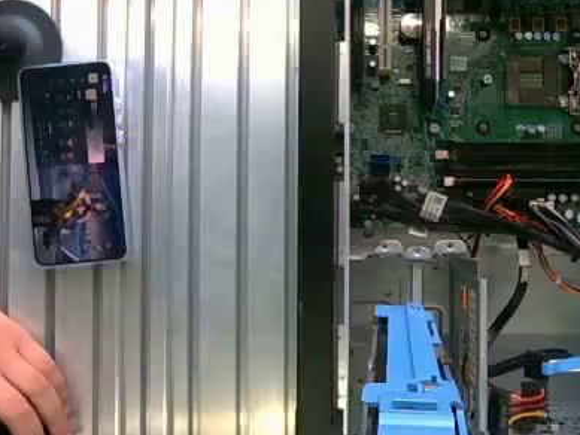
Prompt: In a nearest-first ordering of the phone and the blue connector by distance from the camera, would placing the blue connector second be wrong or correct?
a: correct b: wrong
Response: b

Prompt: Looking through the camera, which side of the blue caddy does the blue connector sit on, right or left?
a: left b: right
Response: b

Prompt: If this image were mirrored left-to-right, would the blue caddy then be to the left or right of the blue connector?
a: right b: left
Response: a

